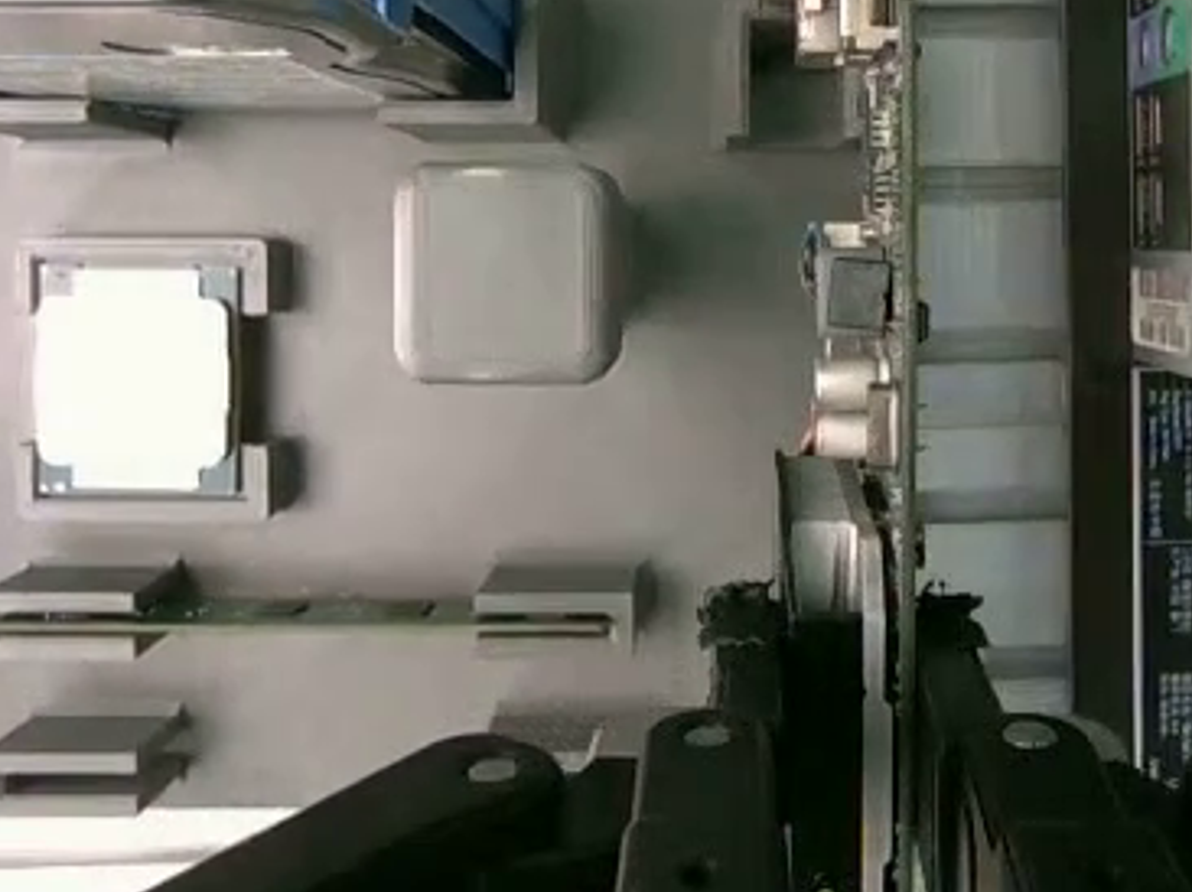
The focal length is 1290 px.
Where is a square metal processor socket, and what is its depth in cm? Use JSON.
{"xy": [141, 441], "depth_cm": 28.9}
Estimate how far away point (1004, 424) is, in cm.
31.5
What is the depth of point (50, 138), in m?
0.293
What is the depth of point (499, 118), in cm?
26.7
